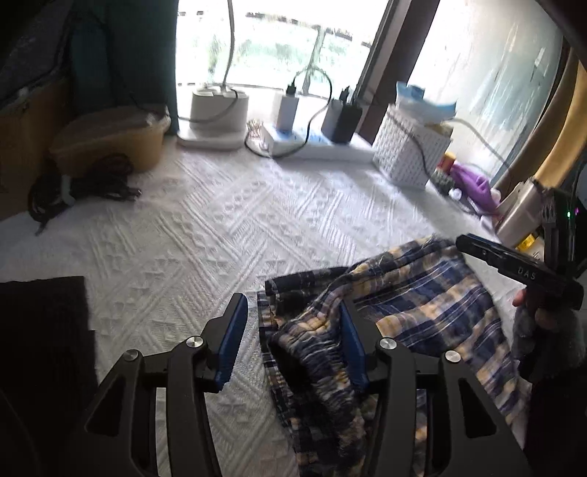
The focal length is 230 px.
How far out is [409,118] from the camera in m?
0.264

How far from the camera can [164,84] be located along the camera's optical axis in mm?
209

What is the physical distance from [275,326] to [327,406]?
0.064m

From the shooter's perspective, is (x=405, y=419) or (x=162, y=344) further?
(x=162, y=344)

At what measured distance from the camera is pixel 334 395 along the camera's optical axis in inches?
4.29

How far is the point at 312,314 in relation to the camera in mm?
140

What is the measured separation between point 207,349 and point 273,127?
0.315 m

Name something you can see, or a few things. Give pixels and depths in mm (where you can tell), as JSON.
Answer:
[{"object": "bunched elastic waistband", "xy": [323, 366], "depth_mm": 118}, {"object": "dark cloth", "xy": [40, 330]}, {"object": "white textured bedspread", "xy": [205, 228], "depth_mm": 190}]

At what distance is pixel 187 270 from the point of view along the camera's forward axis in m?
0.160

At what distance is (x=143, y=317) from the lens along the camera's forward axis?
0.413 feet

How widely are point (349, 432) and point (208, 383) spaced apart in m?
0.099

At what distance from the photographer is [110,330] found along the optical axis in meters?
0.110

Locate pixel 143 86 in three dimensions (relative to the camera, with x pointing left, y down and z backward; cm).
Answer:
(19.6, -20.9, -19.7)

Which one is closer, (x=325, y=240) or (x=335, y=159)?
(x=325, y=240)

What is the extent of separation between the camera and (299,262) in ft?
0.630

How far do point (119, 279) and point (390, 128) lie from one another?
1.316ft

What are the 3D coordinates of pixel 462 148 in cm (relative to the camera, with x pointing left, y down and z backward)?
(-50.5, -27.9, -48.0)

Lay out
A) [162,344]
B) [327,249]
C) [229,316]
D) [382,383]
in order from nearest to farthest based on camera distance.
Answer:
[382,383] < [229,316] < [162,344] < [327,249]
